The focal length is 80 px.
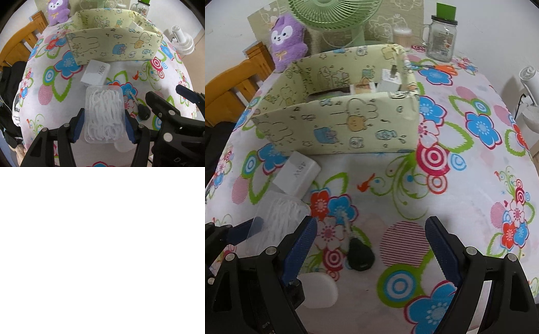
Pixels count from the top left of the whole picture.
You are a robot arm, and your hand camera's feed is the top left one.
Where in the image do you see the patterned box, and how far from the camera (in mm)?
(112,42), 121 mm

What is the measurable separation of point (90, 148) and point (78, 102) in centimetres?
10.3

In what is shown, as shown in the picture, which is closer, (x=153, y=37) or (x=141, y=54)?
(x=153, y=37)

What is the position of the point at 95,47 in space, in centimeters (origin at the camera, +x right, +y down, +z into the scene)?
(-1.4, -7.7, 13.0)

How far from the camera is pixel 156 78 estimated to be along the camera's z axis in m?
0.179

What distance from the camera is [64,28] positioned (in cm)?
24.6

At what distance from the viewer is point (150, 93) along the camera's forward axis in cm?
8.3

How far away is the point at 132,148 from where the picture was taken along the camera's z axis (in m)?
0.119

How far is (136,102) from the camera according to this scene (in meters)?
0.160

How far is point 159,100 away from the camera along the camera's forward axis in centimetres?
7.0

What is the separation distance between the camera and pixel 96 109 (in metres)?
0.112

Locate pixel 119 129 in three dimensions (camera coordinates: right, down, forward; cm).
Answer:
(2.3, 5.6, 9.8)

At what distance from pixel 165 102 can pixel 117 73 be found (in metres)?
0.132

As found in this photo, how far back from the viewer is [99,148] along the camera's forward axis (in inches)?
5.18

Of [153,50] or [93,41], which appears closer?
[93,41]

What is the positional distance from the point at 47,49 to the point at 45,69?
99 mm

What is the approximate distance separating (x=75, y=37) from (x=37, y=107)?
0.193 metres

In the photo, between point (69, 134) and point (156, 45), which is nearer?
point (69, 134)
